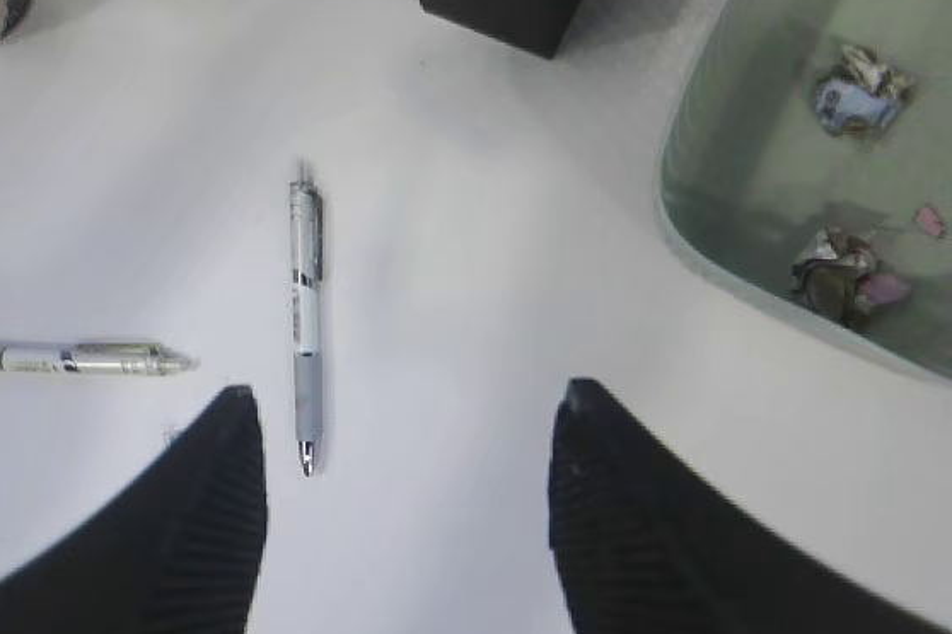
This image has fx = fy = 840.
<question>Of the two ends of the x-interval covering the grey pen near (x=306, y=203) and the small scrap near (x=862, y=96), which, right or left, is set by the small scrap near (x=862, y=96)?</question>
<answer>Right</answer>
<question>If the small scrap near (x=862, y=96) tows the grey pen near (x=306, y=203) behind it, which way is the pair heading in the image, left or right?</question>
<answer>Right</answer>
